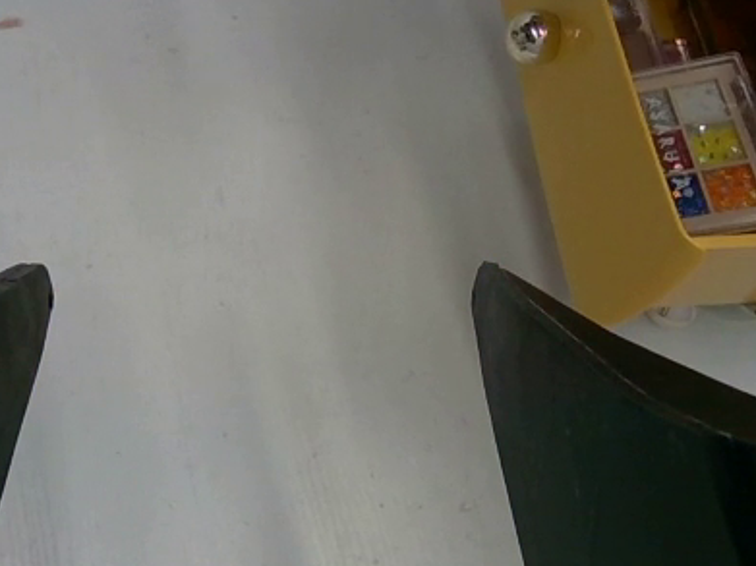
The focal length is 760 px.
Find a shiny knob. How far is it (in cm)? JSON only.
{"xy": [534, 31], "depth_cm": 30.2}
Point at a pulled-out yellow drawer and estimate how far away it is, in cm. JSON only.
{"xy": [633, 259], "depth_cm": 26.0}
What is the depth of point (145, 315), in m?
0.386
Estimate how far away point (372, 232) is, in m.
0.413
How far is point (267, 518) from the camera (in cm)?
34.6
